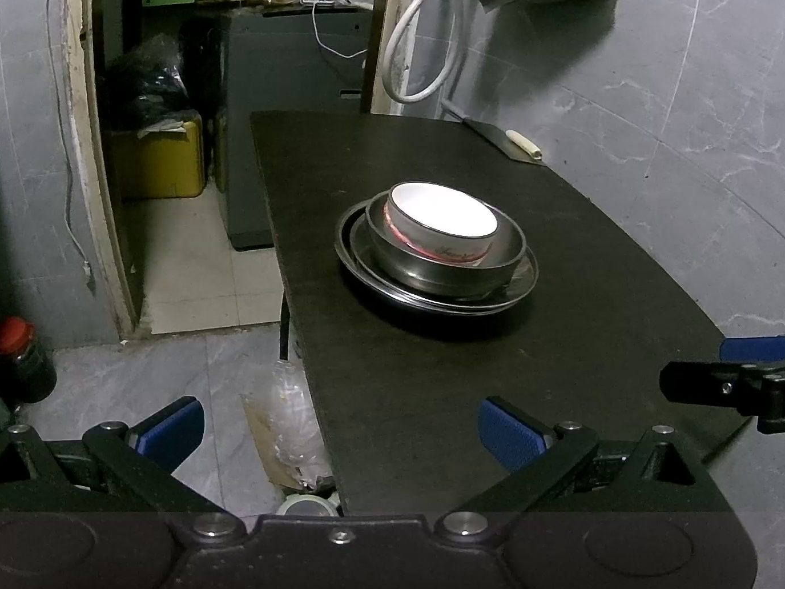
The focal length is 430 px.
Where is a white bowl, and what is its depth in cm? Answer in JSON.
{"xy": [442, 222], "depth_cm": 28.7}
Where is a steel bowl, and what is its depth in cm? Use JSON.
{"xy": [417, 271], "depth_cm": 28.5}
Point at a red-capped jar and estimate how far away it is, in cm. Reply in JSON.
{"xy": [27, 364], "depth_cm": 89.8}
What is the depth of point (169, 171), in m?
1.686
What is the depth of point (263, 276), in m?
1.468
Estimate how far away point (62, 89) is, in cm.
69.2
